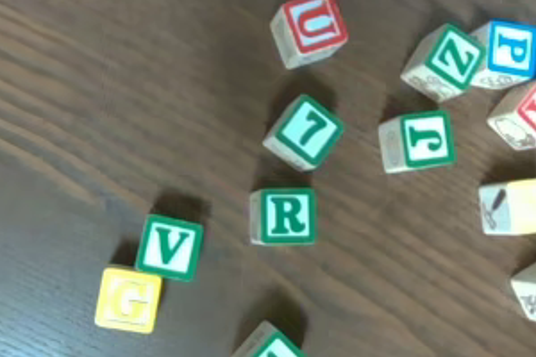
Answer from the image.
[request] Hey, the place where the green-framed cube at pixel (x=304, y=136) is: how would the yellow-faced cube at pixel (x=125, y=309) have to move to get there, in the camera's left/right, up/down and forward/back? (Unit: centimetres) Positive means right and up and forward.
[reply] (9.4, 9.1, 1.5)
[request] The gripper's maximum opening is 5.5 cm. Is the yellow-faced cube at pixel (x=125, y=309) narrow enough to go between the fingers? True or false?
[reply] true
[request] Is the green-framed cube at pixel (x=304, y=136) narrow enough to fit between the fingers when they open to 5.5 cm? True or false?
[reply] true
